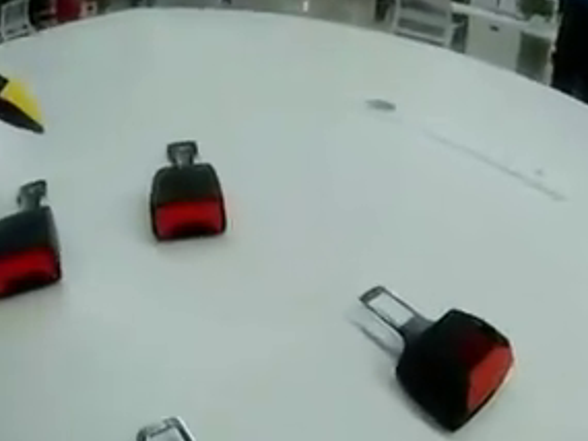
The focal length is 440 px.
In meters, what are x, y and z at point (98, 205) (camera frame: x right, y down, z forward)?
(-0.169, -0.018, 0.356)

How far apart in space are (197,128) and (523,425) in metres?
0.446

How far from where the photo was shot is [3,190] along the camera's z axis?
0.380m

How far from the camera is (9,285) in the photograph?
244 millimetres

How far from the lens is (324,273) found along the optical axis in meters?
0.297

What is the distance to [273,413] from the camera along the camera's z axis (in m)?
0.200

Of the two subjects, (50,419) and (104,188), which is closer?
(50,419)

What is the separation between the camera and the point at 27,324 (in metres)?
0.233

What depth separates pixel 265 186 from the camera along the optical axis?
0.393 metres

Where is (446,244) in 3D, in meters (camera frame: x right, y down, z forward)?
(0.125, 0.015, 0.342)

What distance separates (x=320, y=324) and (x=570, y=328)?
7.73 inches

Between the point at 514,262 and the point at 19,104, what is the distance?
40.6 centimetres

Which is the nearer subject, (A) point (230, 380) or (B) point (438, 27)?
(A) point (230, 380)

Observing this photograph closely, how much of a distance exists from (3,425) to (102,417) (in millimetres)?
57

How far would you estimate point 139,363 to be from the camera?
0.714ft

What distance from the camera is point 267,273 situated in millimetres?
291

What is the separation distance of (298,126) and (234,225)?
228 millimetres

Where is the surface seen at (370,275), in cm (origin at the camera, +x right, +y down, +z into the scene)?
(5.3, 3.6, 29.9)

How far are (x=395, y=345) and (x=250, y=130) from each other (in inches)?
13.03

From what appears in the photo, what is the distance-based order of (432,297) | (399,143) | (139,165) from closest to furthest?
(432,297) → (139,165) → (399,143)

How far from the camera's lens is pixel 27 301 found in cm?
25.0

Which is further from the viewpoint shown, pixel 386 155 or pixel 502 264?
pixel 386 155

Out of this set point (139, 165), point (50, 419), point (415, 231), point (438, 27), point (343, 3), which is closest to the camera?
point (50, 419)
